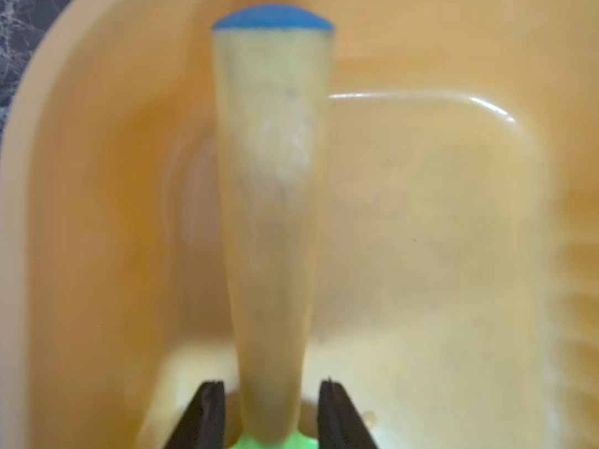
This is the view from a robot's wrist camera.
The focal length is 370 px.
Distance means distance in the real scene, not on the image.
Distance of pixel [424, 259] relative to pixel [452, 323]?
About 2.3 centimetres.
Distance, pixel [414, 435] to pixel [539, 376]?
About 4.9 centimetres.
So how far away from us is pixel [539, 376] in this picture?
About 14.3 centimetres.
Camera distance of pixel [424, 259]?
About 13.6 centimetres.
